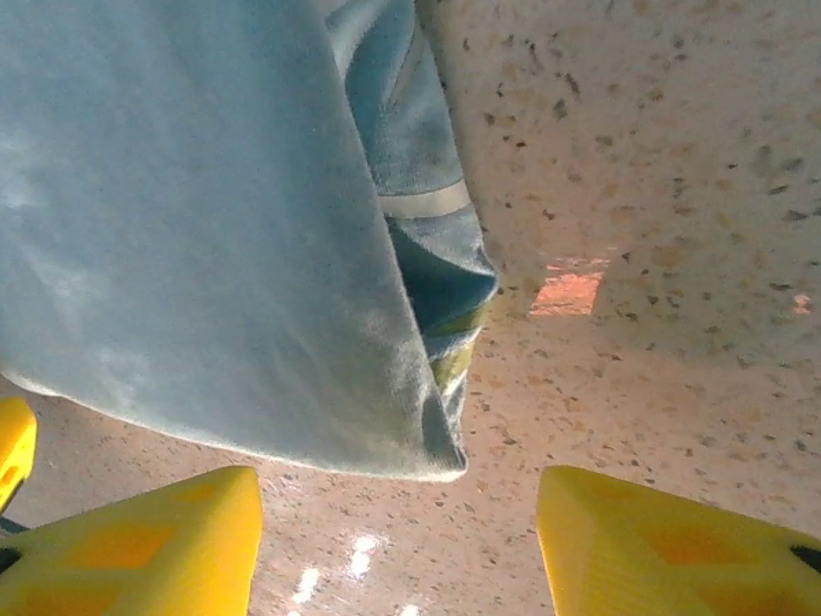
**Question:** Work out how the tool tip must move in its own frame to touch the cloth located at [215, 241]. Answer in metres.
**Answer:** Left 0.034 metres / up 0.036 metres / forward 0.026 metres.

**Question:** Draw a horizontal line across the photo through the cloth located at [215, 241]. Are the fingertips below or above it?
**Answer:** Below.

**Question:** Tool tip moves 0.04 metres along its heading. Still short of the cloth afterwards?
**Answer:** Nope.

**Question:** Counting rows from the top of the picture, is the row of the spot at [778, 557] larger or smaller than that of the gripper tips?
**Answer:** Larger.

